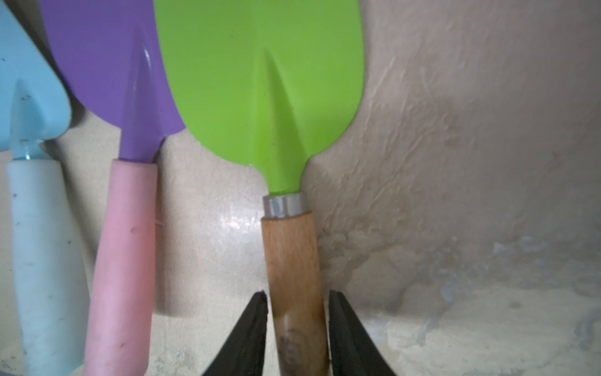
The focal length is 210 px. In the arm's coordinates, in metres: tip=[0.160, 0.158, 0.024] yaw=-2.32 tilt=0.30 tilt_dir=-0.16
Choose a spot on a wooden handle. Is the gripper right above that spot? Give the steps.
Wooden handle: at (293, 269)
Where the gripper would land: (297, 306)
Error right in the image ≈ 0.000 m
Error up in the image ≈ 0.023 m
Image right, in the arm's axes = (cos(yaw), sin(yaw)) = (cos(-2.32), sin(-2.32)) = (-0.681, -0.732)
Image up, in the arm's axes = (-sin(yaw), cos(yaw)) = (0.732, -0.681)
Move = error right × image right + error up × image up = 0.000 × (-0.681, -0.732) + 0.023 × (0.732, -0.681) = (0.017, -0.016) m
Goal = tip + move = (0.160, 0.158) + (0.017, -0.016) = (0.177, 0.142) m
Length of the move = √(0.017² + (-0.016)²) = 0.023 m
Lined up (within 0.02 m)? 0.023 ≥ 0.02, so no
